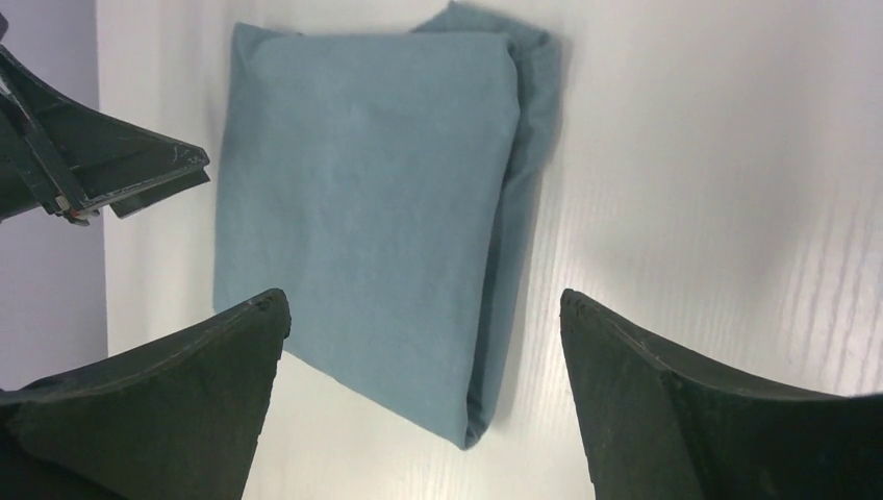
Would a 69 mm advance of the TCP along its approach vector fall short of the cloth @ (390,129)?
Yes.
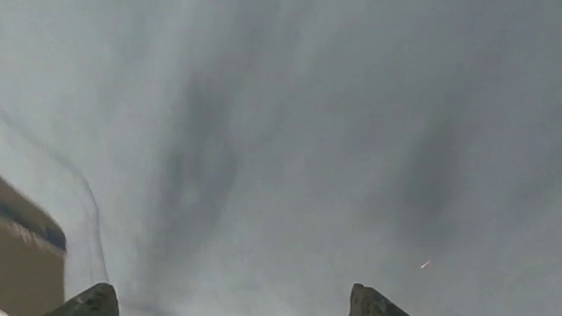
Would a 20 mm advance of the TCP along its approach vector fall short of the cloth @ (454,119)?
Yes.
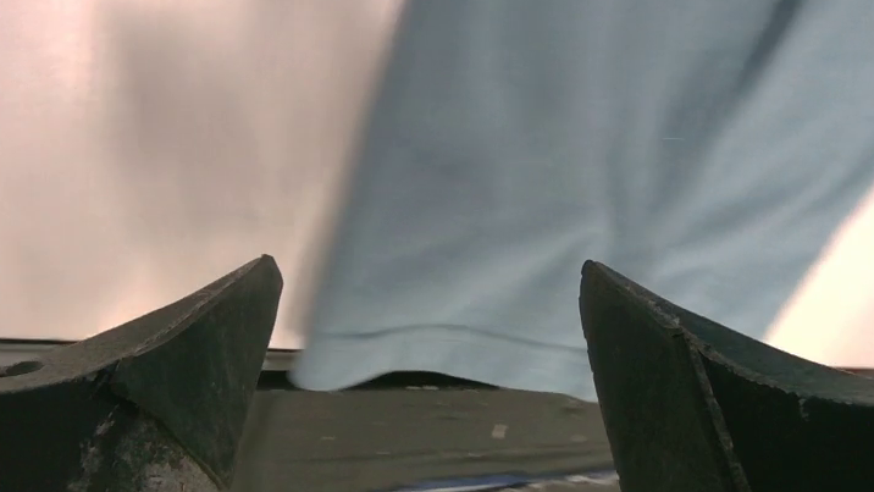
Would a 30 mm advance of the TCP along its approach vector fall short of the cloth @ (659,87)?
Yes.
